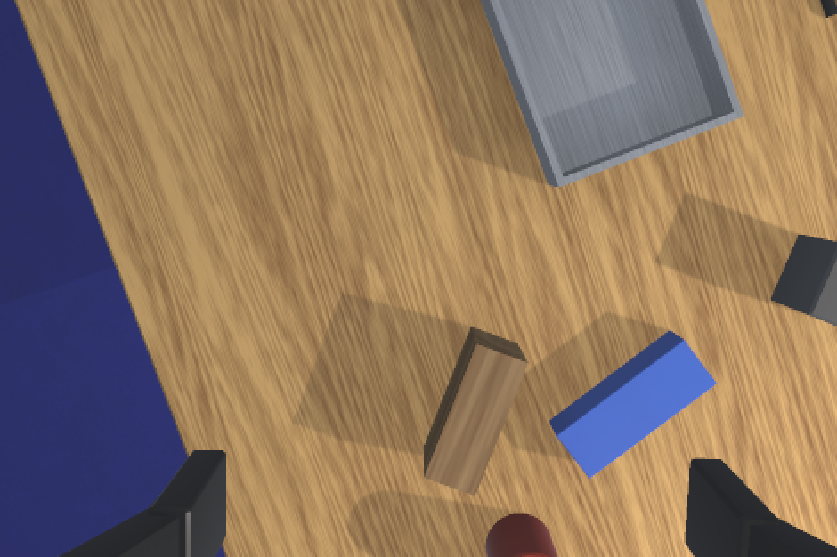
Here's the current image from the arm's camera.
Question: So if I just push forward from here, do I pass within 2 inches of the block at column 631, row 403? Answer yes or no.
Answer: No

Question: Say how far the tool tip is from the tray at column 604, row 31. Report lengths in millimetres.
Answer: It measures 276 millimetres.

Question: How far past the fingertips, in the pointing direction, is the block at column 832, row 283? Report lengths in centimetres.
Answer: That'd be 18.8 centimetres.

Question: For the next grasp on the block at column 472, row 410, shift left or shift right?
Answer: That's right.

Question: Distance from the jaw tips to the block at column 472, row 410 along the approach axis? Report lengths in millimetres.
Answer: About 189 millimetres along the axis.

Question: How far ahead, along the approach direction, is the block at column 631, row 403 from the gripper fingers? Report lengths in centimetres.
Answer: Around 20.4 centimetres to go.

